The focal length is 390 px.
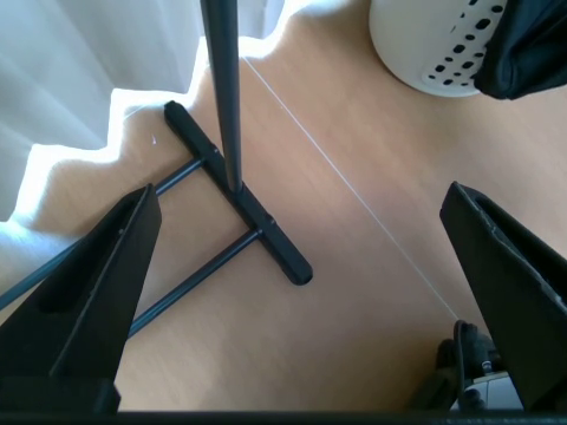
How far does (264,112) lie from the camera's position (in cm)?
75.0

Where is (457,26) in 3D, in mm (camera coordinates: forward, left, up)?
(574, -258, 276)

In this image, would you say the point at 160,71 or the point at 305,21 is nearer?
the point at 160,71

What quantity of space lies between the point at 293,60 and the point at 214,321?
0.527 meters

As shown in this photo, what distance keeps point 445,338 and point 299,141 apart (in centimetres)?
44.8

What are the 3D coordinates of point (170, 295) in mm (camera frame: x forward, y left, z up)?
(653, 192, -142)

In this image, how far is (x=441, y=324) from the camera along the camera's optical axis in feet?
2.289

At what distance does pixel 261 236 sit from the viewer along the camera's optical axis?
0.678 m

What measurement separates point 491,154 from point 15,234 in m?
0.908

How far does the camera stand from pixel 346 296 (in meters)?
0.691

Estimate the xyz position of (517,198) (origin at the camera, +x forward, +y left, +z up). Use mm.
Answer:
(764, -461, 27)

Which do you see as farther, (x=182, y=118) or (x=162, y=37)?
(x=182, y=118)

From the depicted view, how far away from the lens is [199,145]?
696 millimetres

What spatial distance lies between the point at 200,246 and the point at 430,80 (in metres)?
0.530

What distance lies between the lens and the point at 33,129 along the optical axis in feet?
1.931

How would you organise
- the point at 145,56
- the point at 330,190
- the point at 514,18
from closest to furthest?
1. the point at 514,18
2. the point at 145,56
3. the point at 330,190

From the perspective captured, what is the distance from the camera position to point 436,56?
65.8 cm

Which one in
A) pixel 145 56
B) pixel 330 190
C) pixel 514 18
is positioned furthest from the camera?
pixel 330 190

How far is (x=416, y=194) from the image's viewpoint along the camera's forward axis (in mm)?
745

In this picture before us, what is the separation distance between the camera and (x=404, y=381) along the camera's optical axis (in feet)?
2.203

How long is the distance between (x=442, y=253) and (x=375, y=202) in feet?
0.513

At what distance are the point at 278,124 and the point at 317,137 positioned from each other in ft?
0.260
